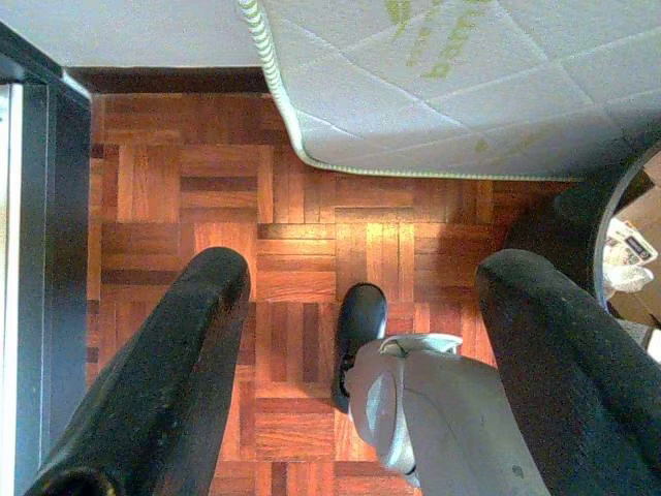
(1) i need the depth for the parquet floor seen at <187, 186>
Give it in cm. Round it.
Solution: 65 cm.
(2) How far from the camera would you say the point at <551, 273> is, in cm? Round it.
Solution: 9 cm.
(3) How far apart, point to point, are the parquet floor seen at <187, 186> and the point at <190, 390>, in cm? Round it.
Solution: 64 cm.
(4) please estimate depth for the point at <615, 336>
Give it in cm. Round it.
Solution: 7 cm.
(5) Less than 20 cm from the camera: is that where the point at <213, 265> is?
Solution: Yes.
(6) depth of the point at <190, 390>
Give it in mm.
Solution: 62 mm.
